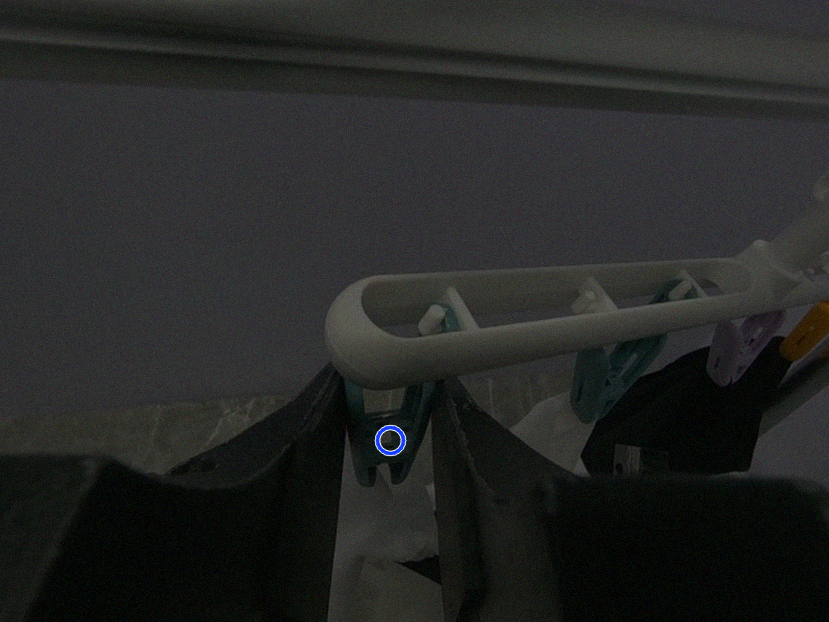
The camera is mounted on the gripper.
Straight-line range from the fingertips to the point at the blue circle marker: 2.0 cm.
